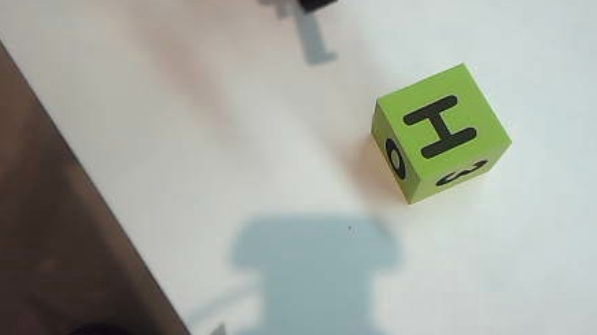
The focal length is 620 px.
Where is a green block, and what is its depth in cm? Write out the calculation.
Location: (438, 133)
Opposite edges: (385, 156), (490, 108)
Apparent span = √((490 − 385)² + (156 − 108)²) = 115 px
Real span ≈ 6.2 cm
Distance from the camera = focal length × real span ÷ apparent span = 620 × 6.2 ÷ 115 = 33.4 cm
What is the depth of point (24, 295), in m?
1.113
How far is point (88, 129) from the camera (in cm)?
38.9
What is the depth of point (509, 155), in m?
0.365
